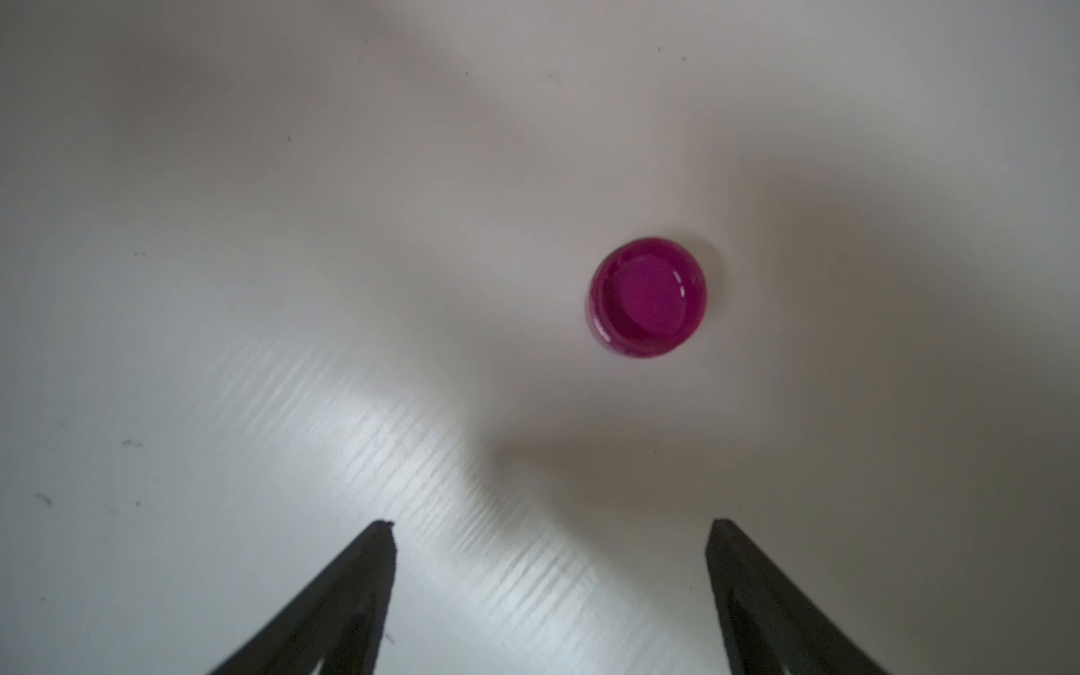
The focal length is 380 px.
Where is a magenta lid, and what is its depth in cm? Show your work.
Pixel: (647, 289)
Edges: (588, 297), (706, 297)
Span in the image = 706 - 588 = 118 px
Real span ≈ 3.8 cm
Depth = focal length × real span / span in the image = 380 × 3.8 / 118 = 12.2 cm
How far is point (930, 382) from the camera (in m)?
0.13
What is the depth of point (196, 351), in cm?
13.1
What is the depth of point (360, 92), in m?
0.14
